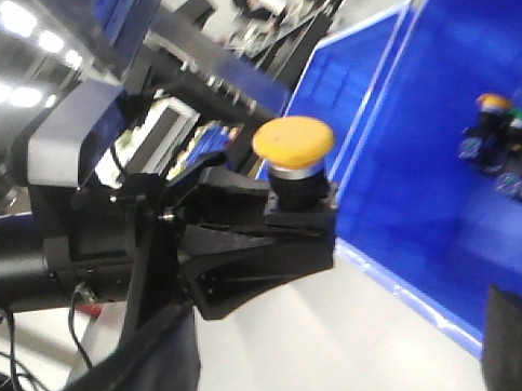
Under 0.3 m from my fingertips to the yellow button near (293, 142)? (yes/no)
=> Yes
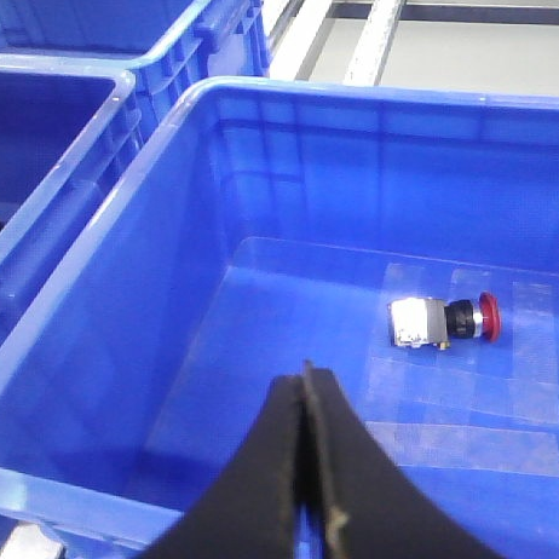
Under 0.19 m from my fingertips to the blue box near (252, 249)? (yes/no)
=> No
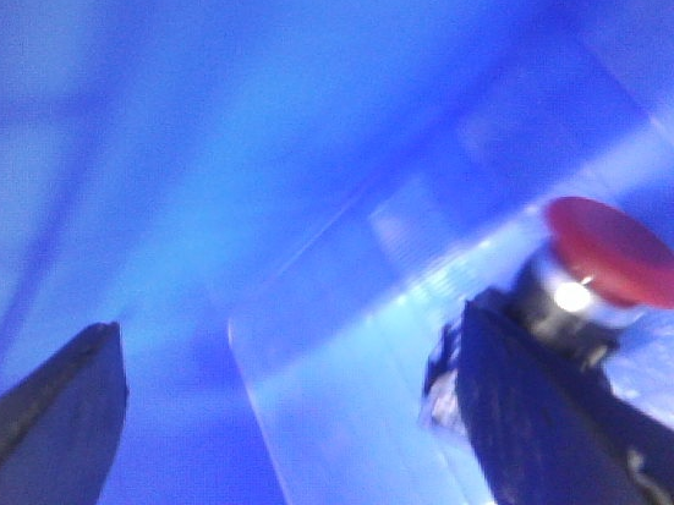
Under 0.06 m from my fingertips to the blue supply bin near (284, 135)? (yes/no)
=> No
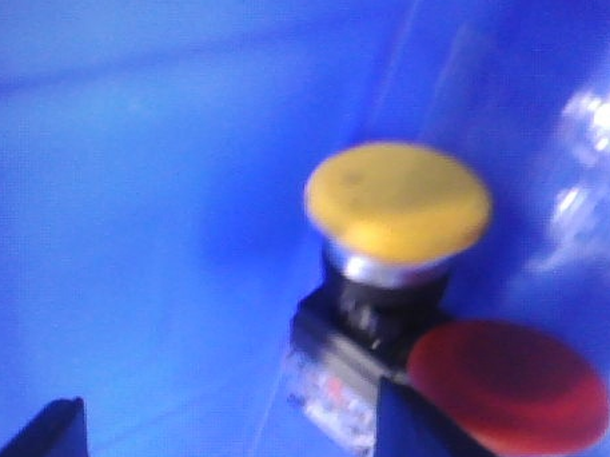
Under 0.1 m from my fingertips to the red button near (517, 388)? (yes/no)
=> Yes
